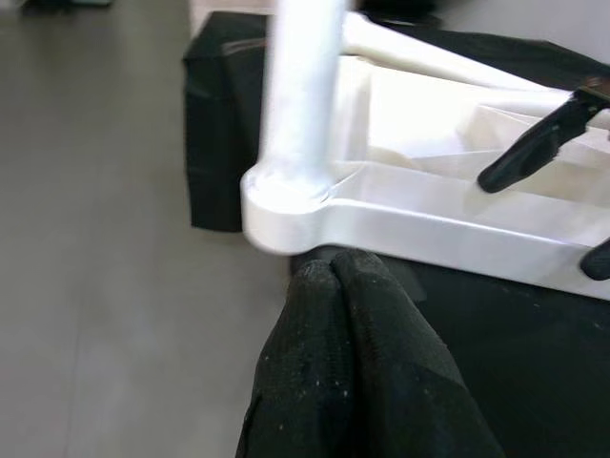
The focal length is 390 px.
<question>What is the distance between the camera and the spot at pixel (496, 303) in meters? Digits only.</question>
<answer>0.239</answer>
<question>Find the distance between the spot at pixel (292, 234) and the camera. Use meters. Digits only.</question>
<answer>0.226</answer>
<question>Estimate how far the spot at pixel (292, 234) lies from the spot at pixel (460, 118) in the physical scene. Use meters. Digits only.</question>
<answer>0.263</answer>
<question>How far does the spot at pixel (492, 281) lie from the point of view of this shot in meters? Digits only.</question>
<answer>0.250</answer>
<question>Is the spot at pixel (479, 117) nearer to the camera than the spot at pixel (273, 197), or the other way round?</question>
<answer>spot at pixel (273, 197)</answer>
<question>How far off is the spot at pixel (460, 118) from whoever took this picture in meters? Digits only.</question>
<answer>0.394</answer>
<question>Between the spot at pixel (479, 117) and the spot at pixel (273, 197), how far is it in meters? Digits only.</question>
<answer>0.272</answer>
<question>Please tell me the depth of the spot at pixel (354, 342) as seen from the camera. Use meters. Digits only.</question>
<answer>0.066</answer>
